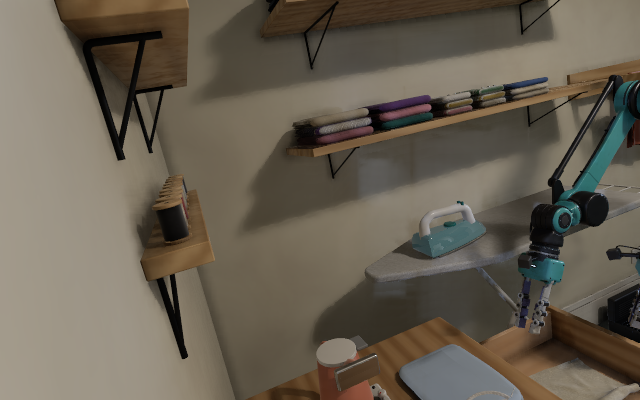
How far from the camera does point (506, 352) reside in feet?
3.464

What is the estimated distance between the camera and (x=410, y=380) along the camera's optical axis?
0.828m

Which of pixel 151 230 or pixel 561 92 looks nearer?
pixel 151 230

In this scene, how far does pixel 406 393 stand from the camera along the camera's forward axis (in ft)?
2.678

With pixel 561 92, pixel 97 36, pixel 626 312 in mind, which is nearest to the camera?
pixel 97 36

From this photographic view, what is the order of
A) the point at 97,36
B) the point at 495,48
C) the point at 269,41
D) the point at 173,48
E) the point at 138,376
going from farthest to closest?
the point at 495,48, the point at 269,41, the point at 173,48, the point at 97,36, the point at 138,376

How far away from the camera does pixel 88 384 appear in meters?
0.176

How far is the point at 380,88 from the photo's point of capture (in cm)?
141.6

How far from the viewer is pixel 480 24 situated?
1531 millimetres

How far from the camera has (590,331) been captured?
3.249 ft

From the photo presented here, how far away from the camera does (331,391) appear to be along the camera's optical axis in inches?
27.43

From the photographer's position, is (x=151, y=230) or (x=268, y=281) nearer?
(x=151, y=230)

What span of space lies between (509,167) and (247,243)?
1223mm

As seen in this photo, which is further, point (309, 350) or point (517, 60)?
point (517, 60)

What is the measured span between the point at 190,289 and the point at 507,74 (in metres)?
1.551

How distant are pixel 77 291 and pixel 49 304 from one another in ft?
0.117

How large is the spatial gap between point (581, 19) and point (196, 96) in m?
1.768

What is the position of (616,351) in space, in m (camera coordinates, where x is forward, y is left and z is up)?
(0.936, -0.751, -0.384)

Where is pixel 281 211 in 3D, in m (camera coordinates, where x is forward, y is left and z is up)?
(1.349, 0.141, -0.042)

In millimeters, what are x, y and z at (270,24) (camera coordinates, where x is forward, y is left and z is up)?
(1105, 148, 525)

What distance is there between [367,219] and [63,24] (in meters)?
1.242

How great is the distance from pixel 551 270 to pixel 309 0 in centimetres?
88.2

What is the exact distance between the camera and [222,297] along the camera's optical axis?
1.319 m
